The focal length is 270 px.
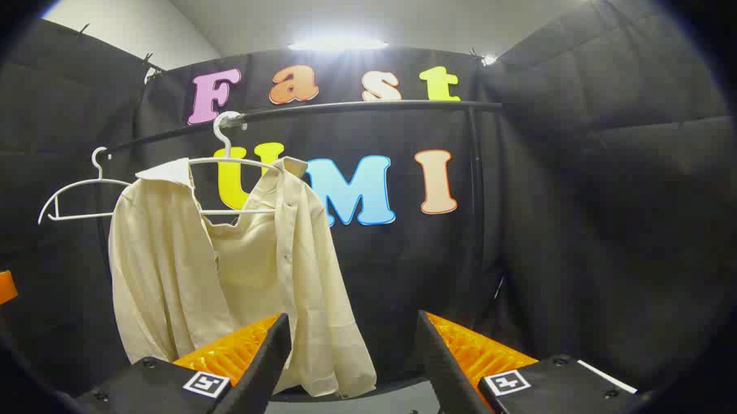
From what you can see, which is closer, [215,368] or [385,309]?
[215,368]

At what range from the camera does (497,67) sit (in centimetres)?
107.1

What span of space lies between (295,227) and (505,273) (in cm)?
97.7

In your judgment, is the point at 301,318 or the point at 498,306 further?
the point at 498,306

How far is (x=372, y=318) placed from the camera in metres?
1.075

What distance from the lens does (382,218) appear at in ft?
3.529

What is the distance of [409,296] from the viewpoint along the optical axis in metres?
1.103

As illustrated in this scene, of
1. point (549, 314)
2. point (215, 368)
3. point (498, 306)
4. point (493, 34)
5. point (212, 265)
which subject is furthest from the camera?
point (493, 34)

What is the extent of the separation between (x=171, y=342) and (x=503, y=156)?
53.80 inches

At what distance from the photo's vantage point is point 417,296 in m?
1.110

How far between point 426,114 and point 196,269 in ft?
3.700

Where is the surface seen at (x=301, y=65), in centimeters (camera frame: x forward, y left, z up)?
(104.4, 31.0, 76.3)

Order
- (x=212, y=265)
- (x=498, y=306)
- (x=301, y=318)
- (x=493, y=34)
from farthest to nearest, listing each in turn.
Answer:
(x=493, y=34), (x=498, y=306), (x=301, y=318), (x=212, y=265)

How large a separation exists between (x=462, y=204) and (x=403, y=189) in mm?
290

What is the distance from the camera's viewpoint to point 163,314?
301mm

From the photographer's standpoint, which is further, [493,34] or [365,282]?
[493,34]

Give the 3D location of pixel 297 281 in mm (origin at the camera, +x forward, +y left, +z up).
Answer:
(467, 133, -161)

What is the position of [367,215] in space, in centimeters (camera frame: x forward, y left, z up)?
(106.5, 0.5, -3.8)

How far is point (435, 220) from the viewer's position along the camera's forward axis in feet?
3.665

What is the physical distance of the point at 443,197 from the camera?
111.6 centimetres

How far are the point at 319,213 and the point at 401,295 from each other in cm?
75.4

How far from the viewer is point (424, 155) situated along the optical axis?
3.638ft

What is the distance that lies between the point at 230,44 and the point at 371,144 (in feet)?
7.346
